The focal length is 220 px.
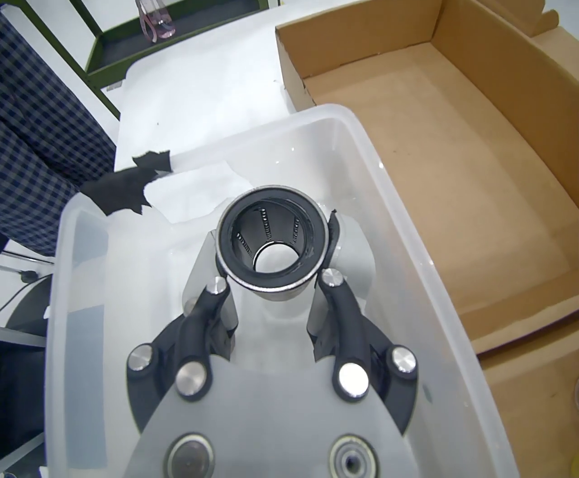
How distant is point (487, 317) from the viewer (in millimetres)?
150

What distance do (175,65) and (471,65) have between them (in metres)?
0.426

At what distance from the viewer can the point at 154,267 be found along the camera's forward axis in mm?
215

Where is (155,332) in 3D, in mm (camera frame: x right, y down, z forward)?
(-115, 95, 193)

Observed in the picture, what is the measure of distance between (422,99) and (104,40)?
4.071ft

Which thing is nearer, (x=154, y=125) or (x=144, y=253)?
(x=144, y=253)

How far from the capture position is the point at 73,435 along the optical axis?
0.332ft

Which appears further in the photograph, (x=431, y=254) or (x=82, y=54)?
(x=82, y=54)

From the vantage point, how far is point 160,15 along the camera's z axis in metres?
0.737

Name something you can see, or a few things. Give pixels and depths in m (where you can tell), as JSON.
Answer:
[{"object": "bearing sleeve", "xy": [272, 281], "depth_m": 0.094}, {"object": "black end ring", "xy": [267, 226]}, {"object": "bin", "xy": [387, 184], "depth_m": 0.103}, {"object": "box", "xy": [453, 149], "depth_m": 0.203}]

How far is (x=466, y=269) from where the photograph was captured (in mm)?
165

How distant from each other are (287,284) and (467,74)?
326 mm

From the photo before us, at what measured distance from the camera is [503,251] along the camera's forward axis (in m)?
0.163

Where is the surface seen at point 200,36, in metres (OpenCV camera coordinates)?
(-0.145, -0.347, 0.372)

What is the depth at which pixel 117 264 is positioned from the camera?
0.180 metres

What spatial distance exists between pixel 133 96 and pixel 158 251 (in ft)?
0.973

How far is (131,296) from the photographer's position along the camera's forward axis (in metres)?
0.197
